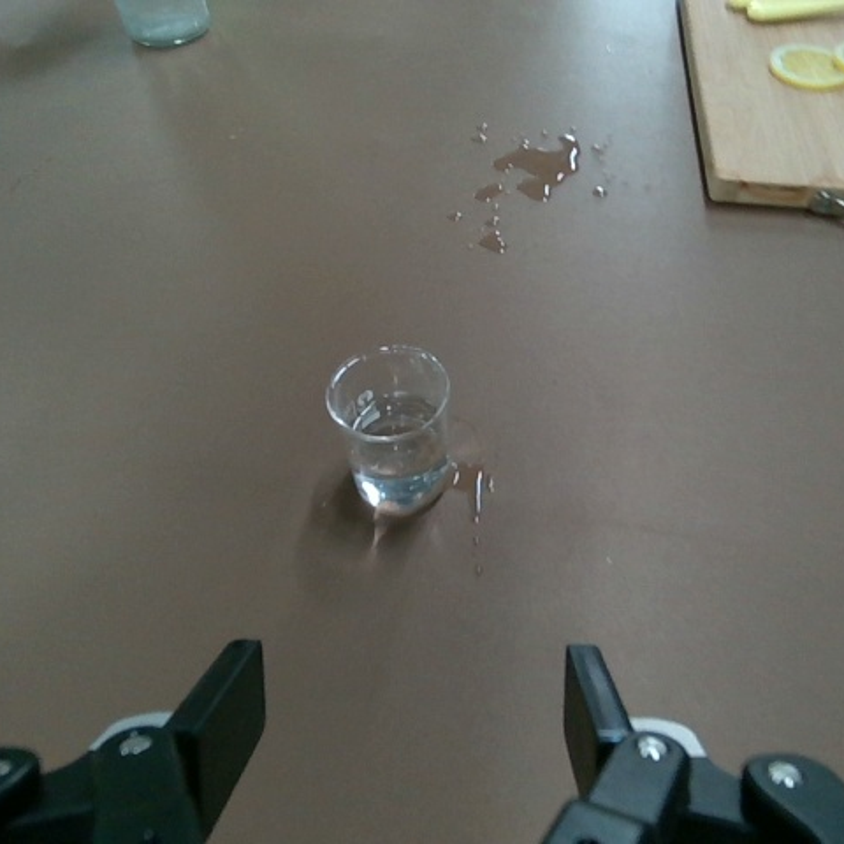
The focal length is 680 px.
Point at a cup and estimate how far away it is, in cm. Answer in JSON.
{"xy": [385, 396], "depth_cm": 32.5}
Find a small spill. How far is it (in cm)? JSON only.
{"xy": [547, 166], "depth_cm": 45.8}
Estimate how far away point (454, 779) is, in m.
0.239
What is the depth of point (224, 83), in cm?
53.4
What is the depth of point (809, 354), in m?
0.353
